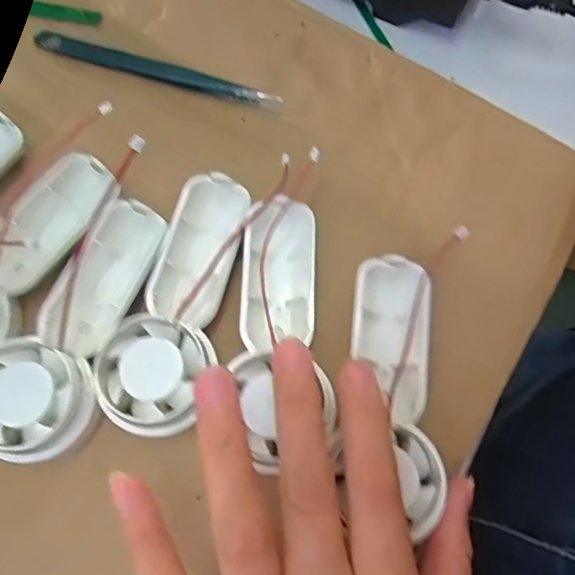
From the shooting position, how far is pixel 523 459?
1.065 ft

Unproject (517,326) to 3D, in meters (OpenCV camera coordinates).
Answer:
(0.101, 0.017, 0.246)

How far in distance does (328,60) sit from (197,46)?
0.223 ft

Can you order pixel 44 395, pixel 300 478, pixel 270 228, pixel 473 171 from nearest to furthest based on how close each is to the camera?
pixel 300 478 → pixel 44 395 → pixel 270 228 → pixel 473 171

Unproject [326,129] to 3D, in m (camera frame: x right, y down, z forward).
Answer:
(0.019, -0.077, 0.273)

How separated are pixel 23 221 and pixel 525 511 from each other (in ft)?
0.931

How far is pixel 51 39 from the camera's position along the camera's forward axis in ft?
0.928

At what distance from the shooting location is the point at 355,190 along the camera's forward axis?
26.3cm

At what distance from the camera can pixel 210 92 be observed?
272 millimetres

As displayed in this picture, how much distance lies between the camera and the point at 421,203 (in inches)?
10.31

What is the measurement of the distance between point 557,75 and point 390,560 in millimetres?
251

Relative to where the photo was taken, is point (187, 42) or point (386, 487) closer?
point (386, 487)

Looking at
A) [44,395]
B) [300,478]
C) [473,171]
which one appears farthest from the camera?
[473,171]

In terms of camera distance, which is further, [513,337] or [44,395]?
[513,337]

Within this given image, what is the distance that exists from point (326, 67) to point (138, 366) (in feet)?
0.579

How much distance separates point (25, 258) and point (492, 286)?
206mm

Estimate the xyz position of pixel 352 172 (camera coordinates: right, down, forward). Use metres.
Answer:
(0.031, -0.055, 0.265)

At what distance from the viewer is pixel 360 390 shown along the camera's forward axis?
0.675 ft

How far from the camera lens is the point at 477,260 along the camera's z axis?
0.253m

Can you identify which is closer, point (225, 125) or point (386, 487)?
point (386, 487)

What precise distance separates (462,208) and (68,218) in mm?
180

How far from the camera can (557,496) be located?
28.3cm

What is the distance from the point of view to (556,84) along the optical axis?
0.292 meters
